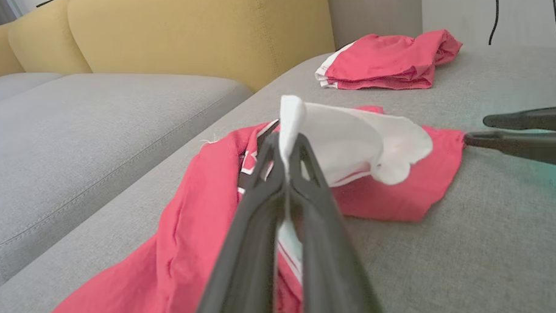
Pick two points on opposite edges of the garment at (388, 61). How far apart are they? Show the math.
Real span ≈ 18.3 cm
Opposite edges: (319, 66), (454, 58)
Span in the image = √((454 − 319)² + (66 − 58)²) = 135 px
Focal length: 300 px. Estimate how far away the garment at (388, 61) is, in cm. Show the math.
Depth = focal length × real span / span in the image = 300 × 18.3 / 135 = 40.7 cm
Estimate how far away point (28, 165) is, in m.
0.49
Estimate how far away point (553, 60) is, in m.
0.36
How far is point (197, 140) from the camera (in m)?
0.41
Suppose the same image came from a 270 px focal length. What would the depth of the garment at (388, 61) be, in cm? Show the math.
Depth = focal length × real span / span in the image = 270 × 18.3 / 135 = 36.6 cm
